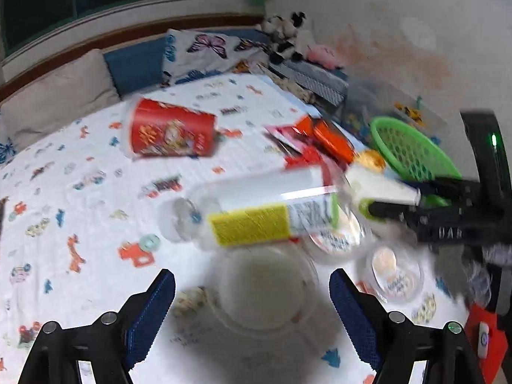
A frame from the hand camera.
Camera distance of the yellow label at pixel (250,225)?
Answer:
approx. 17.5 centimetres
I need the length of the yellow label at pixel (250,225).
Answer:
approx. 5.9 centimetres
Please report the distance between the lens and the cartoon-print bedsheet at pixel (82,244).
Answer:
approx. 20.3 centimetres
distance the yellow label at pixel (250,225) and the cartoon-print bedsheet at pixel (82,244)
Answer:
approx. 19.0 centimetres
